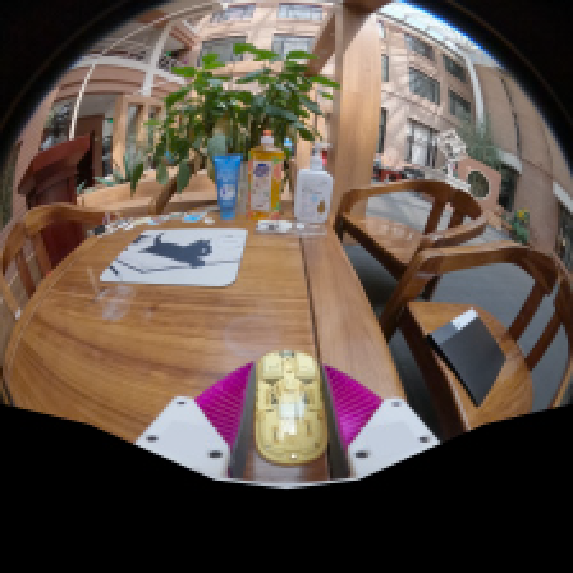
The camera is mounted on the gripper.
point <180, 351> depth estimate: 0.208 m
depth at point <461, 267>: 0.527 m
measured depth of point <402, 310>: 0.602 m
d(point <402, 310>, point <436, 336>): 0.168 m
viewer distance to point <134, 198>: 1.828 m
point <134, 198> to point <356, 351> straight line: 2.542 m
camera-to-point <356, 351> distance: 0.228 m
point <141, 377> observed depth: 0.173 m
